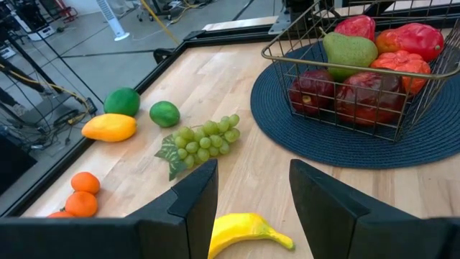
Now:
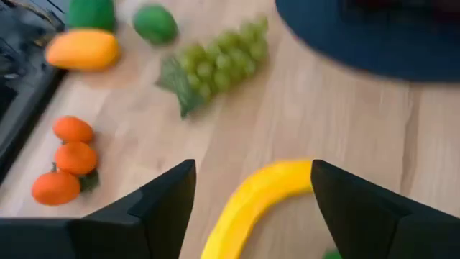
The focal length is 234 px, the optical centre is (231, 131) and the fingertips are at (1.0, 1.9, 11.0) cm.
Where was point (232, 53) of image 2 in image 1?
[212, 137]
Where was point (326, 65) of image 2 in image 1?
[279, 150]
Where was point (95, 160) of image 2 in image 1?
[96, 208]
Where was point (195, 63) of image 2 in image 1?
[185, 142]
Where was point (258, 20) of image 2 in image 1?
[232, 117]
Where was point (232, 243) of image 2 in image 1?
out of view
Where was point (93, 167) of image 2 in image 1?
[92, 214]
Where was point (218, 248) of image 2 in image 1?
out of view
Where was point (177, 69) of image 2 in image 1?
[172, 144]
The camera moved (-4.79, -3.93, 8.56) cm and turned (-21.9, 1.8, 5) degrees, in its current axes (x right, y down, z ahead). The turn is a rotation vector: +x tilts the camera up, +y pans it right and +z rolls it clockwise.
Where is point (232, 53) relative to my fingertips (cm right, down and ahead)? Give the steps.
Same point in image 1: (212, 137)
Lens distortion: small
Without the rotation = (212, 137) rotated by (21.9, -1.8, -5) degrees = (200, 46)
Disparity in x = 200 - 232 = -32 px
Pixels from centre = 200 - 231 = -31 px
Depth = (focal length * move right - pixels from centre * move ahead) / disparity = (234 * (-4.79) - (-31) * 8.56) / (-32) = (-1120.86 - (-265.36)) / (-32) = -855.5 / (-32) = 26.7 cm
Right of the camera = (x - centre x) * depth / focal length = (232 - 231) * 26.7 / 234 = 0.1 cm
Down from the camera = (y - centre y) * depth / focal length = (53 - 131) * 26.7 / 234 = -8.9 cm
From the fingertips = (right, down, depth) - fingertips = (0.1, -8.9, 26.7) - (1.0, 1.9, 11.0) = (-0.9, -10.8, 15.7) cm
Between the fingers? no
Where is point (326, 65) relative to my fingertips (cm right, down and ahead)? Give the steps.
Same point in image 1: (279, 150)
Lens distortion: small
Without the rotation = (279, 150) rotated by (21.9, -1.8, -5) degrees = (271, 54)
Disparity in x = 271 - 326 = -55 px
Pixels from centre = 271 - 231 = 40 px
Depth = (focal length * move right - pixels from centre * move ahead) / disparity = (234 * (-4.79) - 40 * 8.56) / (-55) = (-1120.86 - 342.4) / (-55) = -1463.26 / (-55) = 26.6 cm
Right of the camera = (x - centre x) * depth / focal length = (326 - 231) * 26.6 / 234 = 10.8 cm
Down from the camera = (y - centre y) * depth / focal length = (65 - 131) * 26.6 / 234 = -7.5 cm
From the fingertips = (right, down, depth) - fingertips = (10.8, -7.5, 26.6) - (1.0, 1.9, 11.0) = (9.8, -9.4, 15.6) cm
Between the fingers? no
